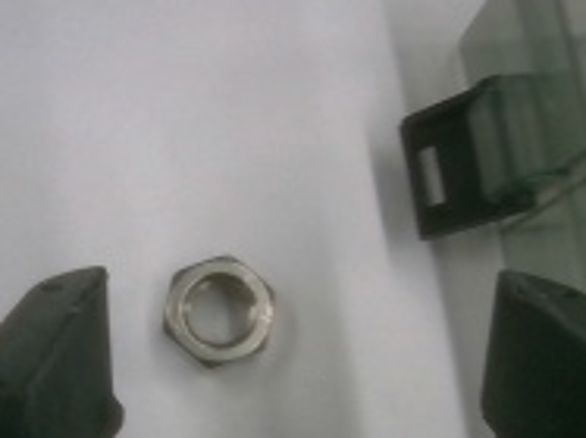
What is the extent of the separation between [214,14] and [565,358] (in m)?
0.115

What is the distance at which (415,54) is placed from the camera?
0.169 metres

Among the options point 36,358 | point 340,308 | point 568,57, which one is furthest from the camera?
point 340,308

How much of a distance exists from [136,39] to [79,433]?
0.102 m

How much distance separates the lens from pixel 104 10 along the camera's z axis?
0.525 feet

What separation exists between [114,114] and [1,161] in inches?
1.06

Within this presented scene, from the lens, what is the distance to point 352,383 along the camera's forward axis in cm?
14.4

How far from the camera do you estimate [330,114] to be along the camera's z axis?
0.528 feet

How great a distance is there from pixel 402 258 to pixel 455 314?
0.017 meters

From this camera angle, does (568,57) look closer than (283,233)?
Yes

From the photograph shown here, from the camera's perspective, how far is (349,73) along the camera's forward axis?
0.165m

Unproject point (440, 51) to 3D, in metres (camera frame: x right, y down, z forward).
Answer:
(0.035, -0.040, 0.170)

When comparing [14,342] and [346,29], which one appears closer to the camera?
[14,342]

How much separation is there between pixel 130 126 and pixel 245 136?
2.6 centimetres

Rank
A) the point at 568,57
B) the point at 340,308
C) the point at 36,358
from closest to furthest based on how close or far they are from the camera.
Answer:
1. the point at 36,358
2. the point at 568,57
3. the point at 340,308

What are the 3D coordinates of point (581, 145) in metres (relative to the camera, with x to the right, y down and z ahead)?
(0.049, -0.012, 0.121)

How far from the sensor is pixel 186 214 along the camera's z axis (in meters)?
0.149

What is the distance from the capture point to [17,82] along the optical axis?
0.152 metres

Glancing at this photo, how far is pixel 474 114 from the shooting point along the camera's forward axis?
0.454 feet

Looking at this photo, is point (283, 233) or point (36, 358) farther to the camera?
point (283, 233)

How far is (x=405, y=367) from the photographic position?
146 millimetres

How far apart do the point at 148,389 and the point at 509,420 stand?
0.073 meters

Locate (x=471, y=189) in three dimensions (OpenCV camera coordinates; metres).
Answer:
(0.035, -0.006, 0.138)
